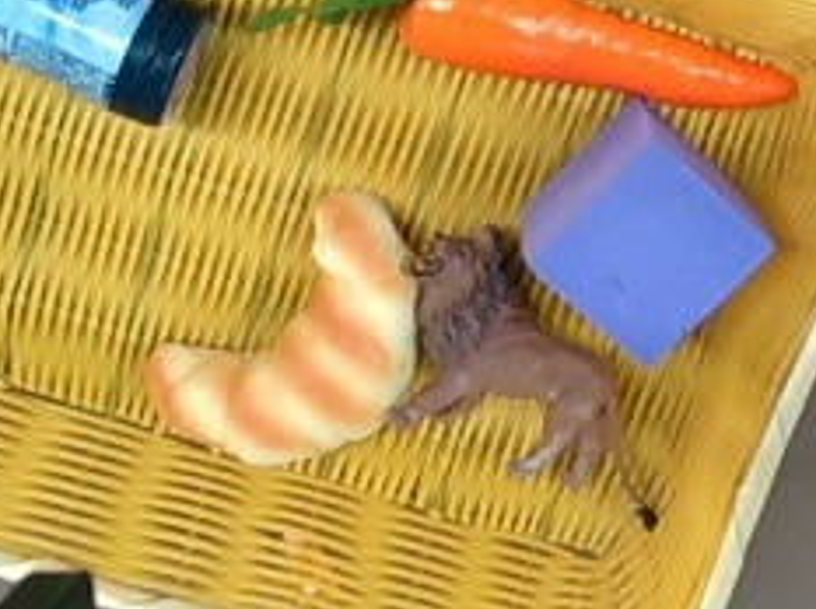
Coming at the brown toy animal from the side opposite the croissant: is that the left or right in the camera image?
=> right
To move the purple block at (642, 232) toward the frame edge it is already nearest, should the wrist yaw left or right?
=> left
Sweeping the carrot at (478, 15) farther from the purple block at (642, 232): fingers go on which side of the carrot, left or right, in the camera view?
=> right
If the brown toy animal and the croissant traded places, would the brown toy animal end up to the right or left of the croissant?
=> left
